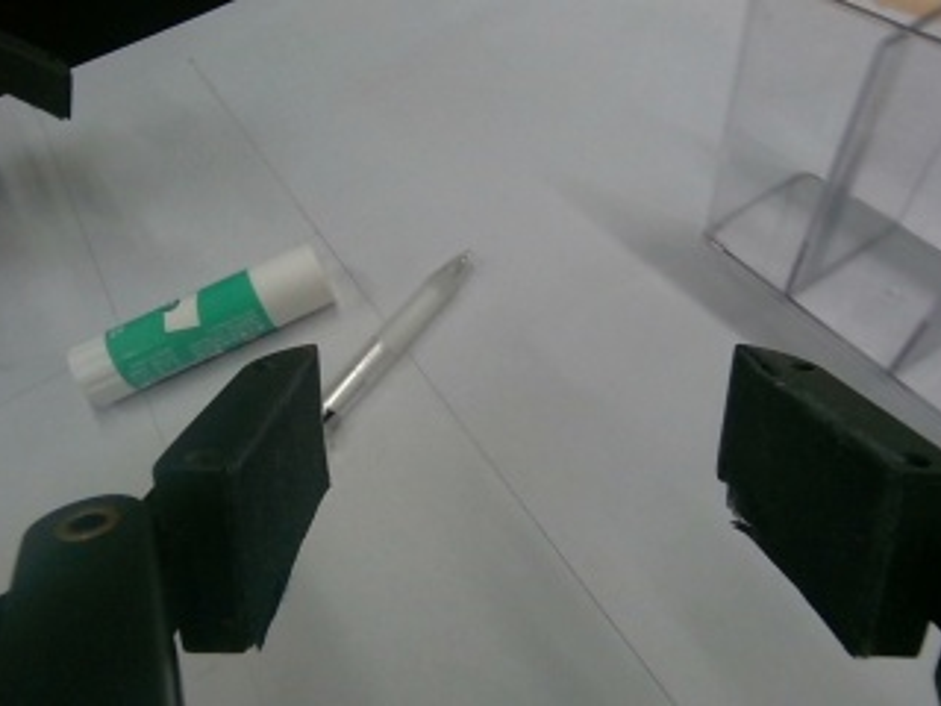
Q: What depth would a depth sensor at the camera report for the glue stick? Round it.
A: 24 cm.
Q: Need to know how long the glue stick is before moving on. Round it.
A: 10 cm.
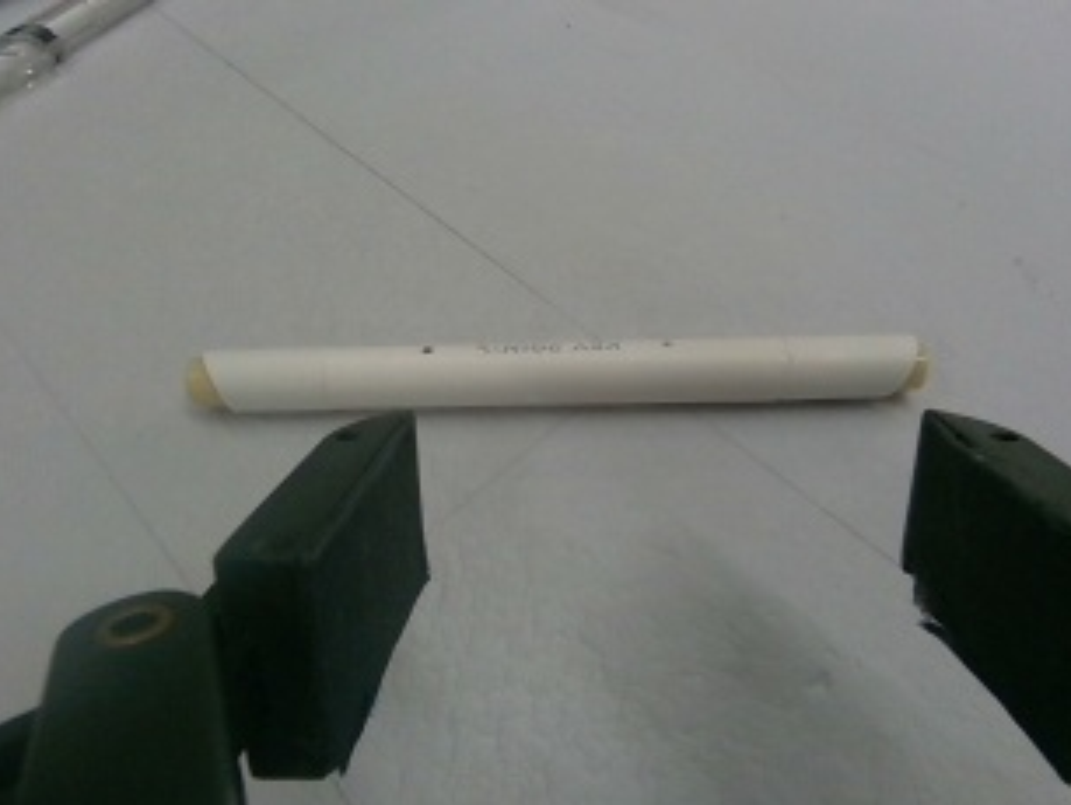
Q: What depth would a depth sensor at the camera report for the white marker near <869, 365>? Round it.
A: 15 cm.
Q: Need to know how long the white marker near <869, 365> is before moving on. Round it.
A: 15 cm.
